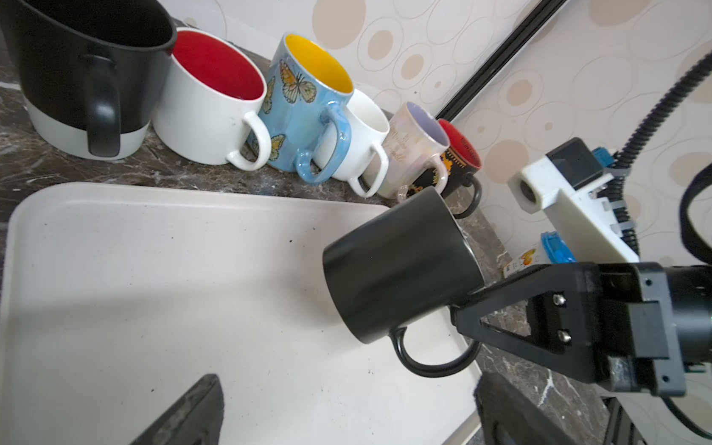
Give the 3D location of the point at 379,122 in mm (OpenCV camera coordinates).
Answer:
(33, -130, 402)

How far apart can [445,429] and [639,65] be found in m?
0.723

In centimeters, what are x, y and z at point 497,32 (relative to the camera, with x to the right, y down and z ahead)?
(33.9, -42.3, 69.9)

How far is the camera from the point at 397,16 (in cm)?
56.7

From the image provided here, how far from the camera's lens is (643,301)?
0.152m

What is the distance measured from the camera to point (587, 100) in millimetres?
628

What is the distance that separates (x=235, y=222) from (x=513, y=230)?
2.253ft

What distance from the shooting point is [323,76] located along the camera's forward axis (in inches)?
13.09

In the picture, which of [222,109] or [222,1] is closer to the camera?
[222,109]

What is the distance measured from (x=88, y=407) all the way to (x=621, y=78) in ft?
2.904

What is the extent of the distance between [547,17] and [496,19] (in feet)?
0.383

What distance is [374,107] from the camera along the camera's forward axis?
1.329 ft

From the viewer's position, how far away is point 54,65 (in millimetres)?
164

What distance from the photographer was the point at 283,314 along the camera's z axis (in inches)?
9.58

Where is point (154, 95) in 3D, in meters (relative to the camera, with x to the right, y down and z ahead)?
(-0.152, -0.089, 0.213)

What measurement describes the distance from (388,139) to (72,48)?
12.65 inches

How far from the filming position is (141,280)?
0.194 metres

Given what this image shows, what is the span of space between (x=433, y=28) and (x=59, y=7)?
613mm

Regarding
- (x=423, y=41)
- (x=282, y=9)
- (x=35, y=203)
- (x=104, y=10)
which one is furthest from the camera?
(x=423, y=41)

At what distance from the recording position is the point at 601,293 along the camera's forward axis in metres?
0.175

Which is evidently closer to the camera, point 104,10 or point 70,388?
point 70,388

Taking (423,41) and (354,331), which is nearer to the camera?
(354,331)

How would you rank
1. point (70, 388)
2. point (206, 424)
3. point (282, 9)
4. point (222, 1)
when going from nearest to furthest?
point (206, 424)
point (70, 388)
point (222, 1)
point (282, 9)
